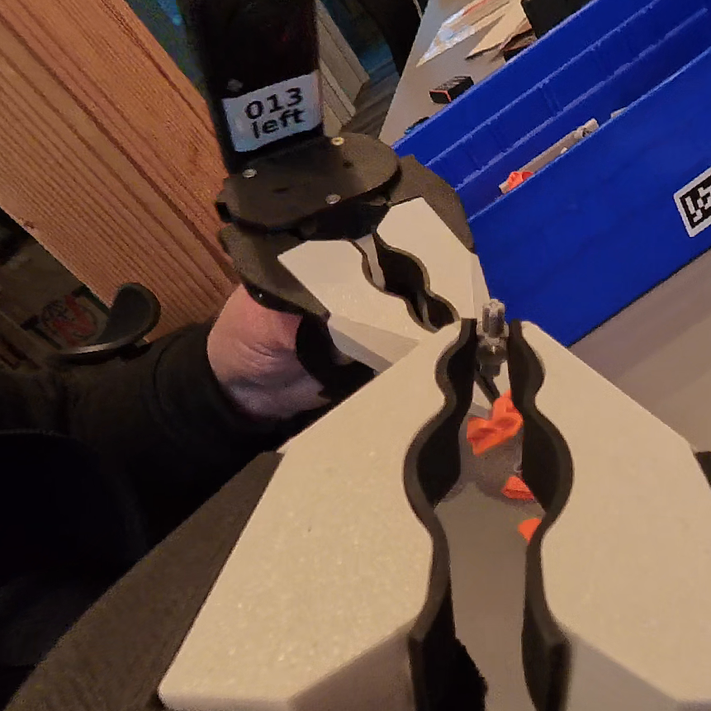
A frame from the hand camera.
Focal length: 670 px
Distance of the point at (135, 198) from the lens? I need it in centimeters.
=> 71.8
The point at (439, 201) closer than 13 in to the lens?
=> yep
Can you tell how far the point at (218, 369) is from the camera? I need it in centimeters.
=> 38.9
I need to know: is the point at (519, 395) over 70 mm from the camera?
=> yep
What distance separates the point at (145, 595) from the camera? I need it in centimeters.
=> 7.8
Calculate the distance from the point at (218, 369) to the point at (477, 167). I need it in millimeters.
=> 254
